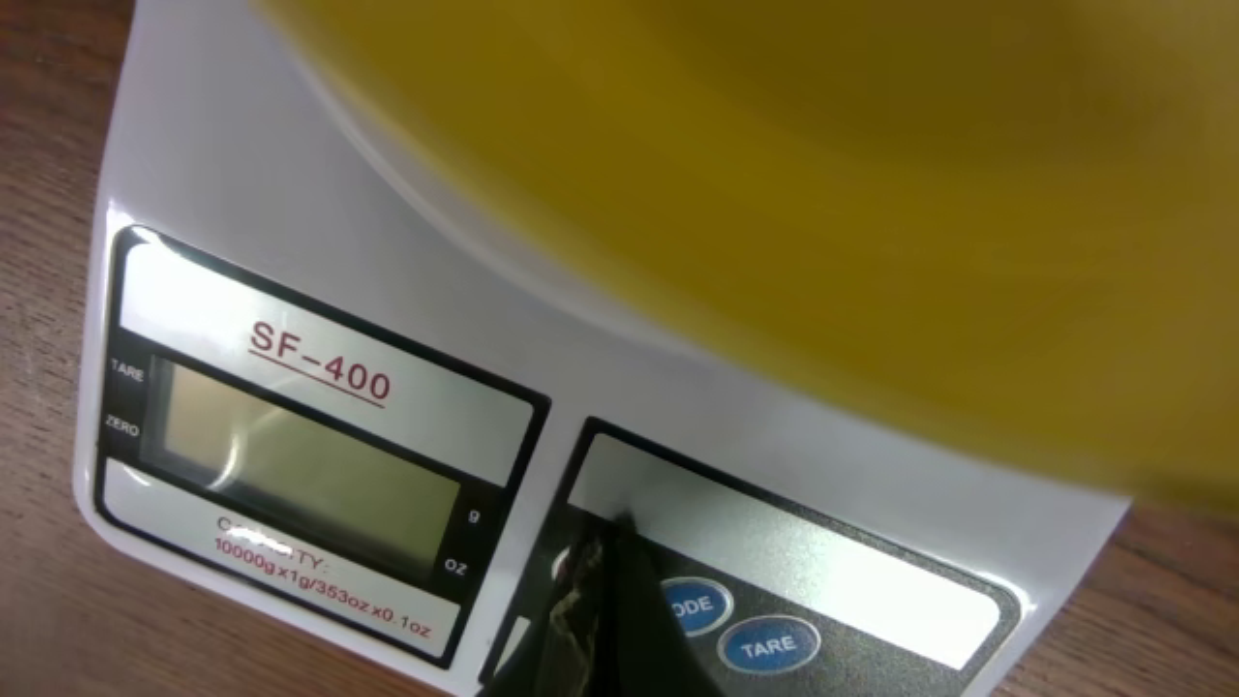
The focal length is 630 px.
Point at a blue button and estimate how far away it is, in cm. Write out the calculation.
Location: (771, 641)
Opposite edges: (719, 644), (819, 644)
Span in pixels = 819 - 719 = 100 px
Actual span ≈ 1.5 cm
Distance = focal length * actual span / span in pixels = 630 * 1.5 / 100 = 9.4 cm
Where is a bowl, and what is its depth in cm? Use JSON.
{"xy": [814, 175], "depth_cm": 9.1}
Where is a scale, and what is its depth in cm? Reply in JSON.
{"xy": [252, 175], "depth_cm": 8.7}
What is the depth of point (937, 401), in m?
0.085
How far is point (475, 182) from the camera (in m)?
0.081
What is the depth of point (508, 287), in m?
0.086
